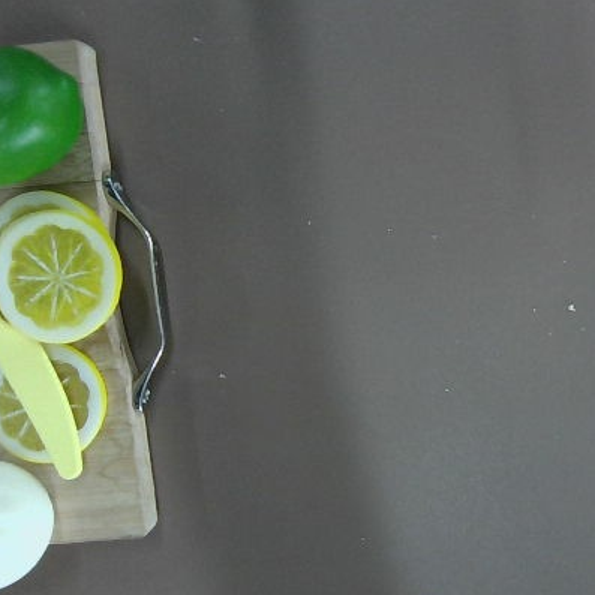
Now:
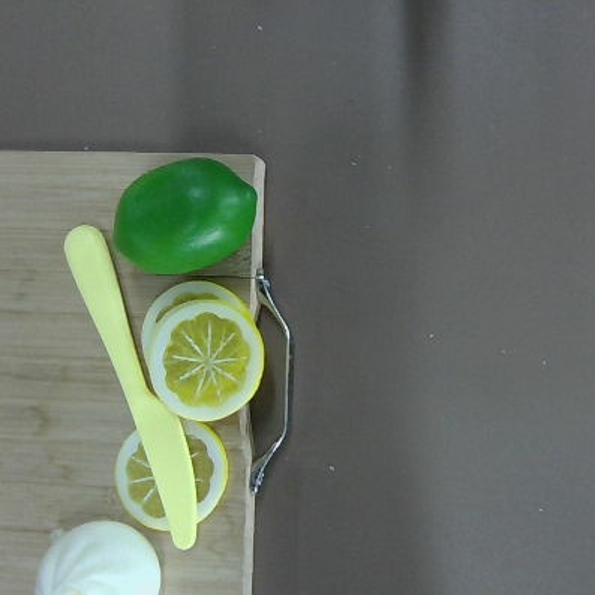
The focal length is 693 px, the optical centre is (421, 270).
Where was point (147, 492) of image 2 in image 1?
[22, 426]
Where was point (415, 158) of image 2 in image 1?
[265, 24]
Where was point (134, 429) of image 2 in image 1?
out of view
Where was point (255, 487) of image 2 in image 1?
[139, 406]
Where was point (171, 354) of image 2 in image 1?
[16, 275]
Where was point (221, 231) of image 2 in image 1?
[39, 131]
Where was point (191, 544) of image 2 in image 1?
[77, 473]
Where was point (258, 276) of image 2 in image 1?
[105, 179]
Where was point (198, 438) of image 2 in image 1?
[66, 362]
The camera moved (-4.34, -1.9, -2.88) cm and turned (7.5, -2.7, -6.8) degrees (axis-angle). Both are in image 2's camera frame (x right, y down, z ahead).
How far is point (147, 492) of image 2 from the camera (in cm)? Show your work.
Same point in image 1: (22, 426)
Lens distortion: small
With the camera's turn undone = (22, 426) rotated by (-7.5, 2.7, 6.8) degrees = (31, 471)
Shift in x = 31 - 147 = -116 px
Pixels from centre = 31 - 421 = -390 px
Depth = (focal length * move right - pixels from centre * move ahead) / shift = (693 * (-4.34) - (-390) * (-2.88)) / (-116) = (-3007.62 - 1123.2) / (-116) = -4130.82 / (-116) = 35.6 cm
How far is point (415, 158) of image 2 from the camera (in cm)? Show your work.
Same point in image 1: (265, 24)
Lens distortion: small
With the camera's turn undone = (265, 24) rotated by (-7.5, 2.7, 6.8) degrees = (328, 110)
Shift in x = 328 - 415 = -87 px
Pixels from centre = 328 - 421 = -93 px
Depth = (focal length * move right - pixels from centre * move ahead) / shift = (693 * (-4.34) - (-93) * (-2.88)) / (-87) = (-3007.62 - 267.84) / (-87) = -3275.46 / (-87) = 37.6 cm
